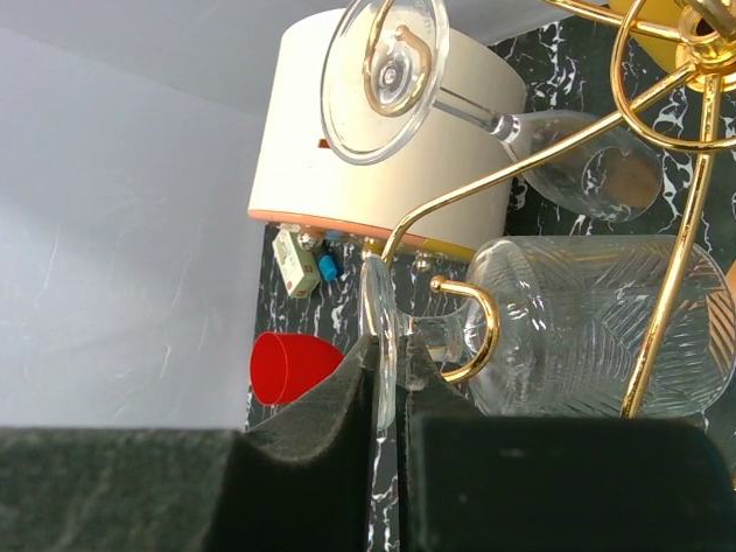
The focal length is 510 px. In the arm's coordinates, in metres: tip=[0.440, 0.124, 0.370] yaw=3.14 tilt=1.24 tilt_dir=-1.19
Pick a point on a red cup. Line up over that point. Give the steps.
Red cup: pixel (292, 361)
Spot straight below the gripper: (733, 367)
Gap right in the picture: about -0.377 m
Gap up in the picture: about 0.016 m
Picture right, in the arm's axes = (cos(yaw), sin(yaw)) = (cos(3.14), sin(3.14)) = (-1.000, 0.002)
Picture up, in the arm's axes = (-sin(yaw), cos(yaw)) = (-0.002, -1.000)
Move = gap right * picture right + gap up * picture up = -0.377 * (-1.000, 0.002) + 0.016 * (-0.002, -1.000) = (0.377, -0.017) m
Target = tip + move = (0.440, 0.124) + (0.377, -0.017) = (0.817, 0.107) m
Distance to move = sqrt(0.377^2 + (-0.017)^2) = 0.377 m
Lined up before the move (within 0.02 m)? 0.377 >= 0.02, so no
